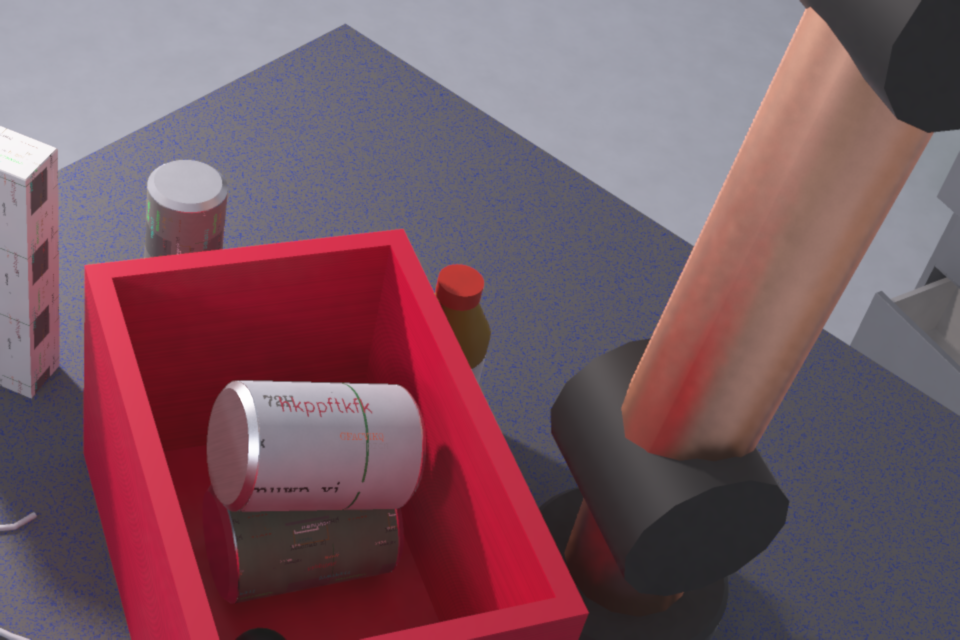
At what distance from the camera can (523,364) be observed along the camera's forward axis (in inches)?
46.27

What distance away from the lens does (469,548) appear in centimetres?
92.6

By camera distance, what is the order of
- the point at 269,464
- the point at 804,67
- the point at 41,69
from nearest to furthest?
the point at 804,67 → the point at 269,464 → the point at 41,69

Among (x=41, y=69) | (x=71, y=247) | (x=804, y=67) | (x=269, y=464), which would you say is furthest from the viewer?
(x=41, y=69)

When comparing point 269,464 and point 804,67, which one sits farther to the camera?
point 269,464

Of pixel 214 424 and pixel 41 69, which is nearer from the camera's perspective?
pixel 214 424

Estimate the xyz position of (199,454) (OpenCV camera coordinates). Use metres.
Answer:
(-0.188, 0.090, 1.055)

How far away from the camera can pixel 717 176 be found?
284.4cm

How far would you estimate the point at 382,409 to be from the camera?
909 millimetres

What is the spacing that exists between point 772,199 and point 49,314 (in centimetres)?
51.0

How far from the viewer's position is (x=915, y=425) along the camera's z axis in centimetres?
120.4

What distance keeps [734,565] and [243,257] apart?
13.76 inches

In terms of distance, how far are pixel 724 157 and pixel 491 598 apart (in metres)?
2.085

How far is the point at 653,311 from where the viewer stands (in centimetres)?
124.3

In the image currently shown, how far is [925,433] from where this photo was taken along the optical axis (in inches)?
47.25

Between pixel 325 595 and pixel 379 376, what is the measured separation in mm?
148

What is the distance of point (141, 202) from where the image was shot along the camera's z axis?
122.7cm

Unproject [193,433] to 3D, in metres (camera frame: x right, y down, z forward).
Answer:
(-0.191, 0.076, 1.049)

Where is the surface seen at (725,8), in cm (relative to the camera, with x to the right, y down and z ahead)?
(50.9, -64.6, 326.1)

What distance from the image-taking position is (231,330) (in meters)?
0.991

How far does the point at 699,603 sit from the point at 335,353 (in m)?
0.287

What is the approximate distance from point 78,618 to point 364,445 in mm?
216
